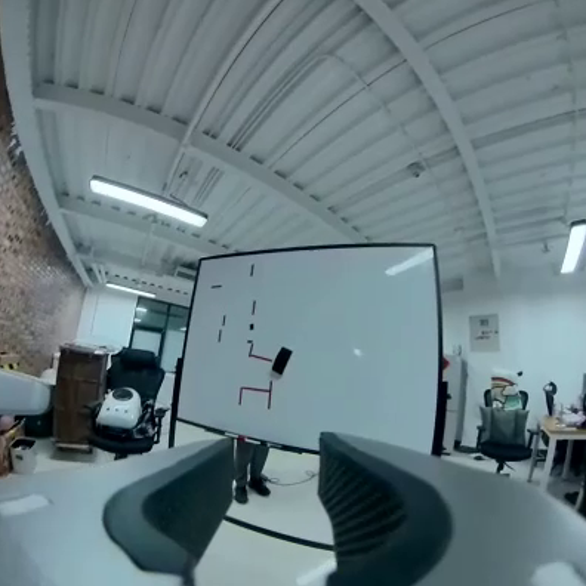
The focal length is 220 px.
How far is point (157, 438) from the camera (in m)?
1.662
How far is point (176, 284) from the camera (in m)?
4.397
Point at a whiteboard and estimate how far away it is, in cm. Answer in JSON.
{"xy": [347, 345], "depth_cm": 86.8}
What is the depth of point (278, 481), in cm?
202.2
